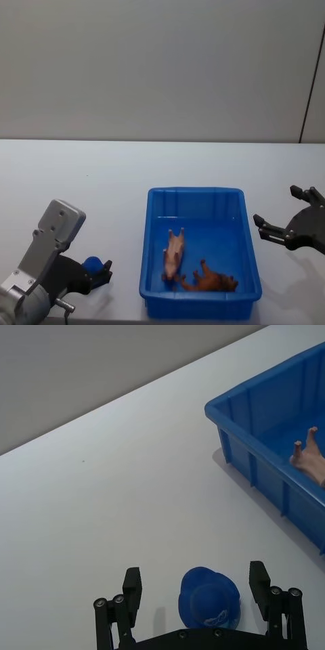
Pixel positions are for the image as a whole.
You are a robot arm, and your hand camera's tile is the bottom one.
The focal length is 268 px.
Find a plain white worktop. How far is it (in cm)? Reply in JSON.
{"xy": [98, 515], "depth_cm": 30.8}
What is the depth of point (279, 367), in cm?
28.5
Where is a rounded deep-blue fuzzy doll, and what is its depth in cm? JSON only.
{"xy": [210, 598], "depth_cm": 17.0}
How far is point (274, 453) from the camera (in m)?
0.201
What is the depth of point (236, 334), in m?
0.533
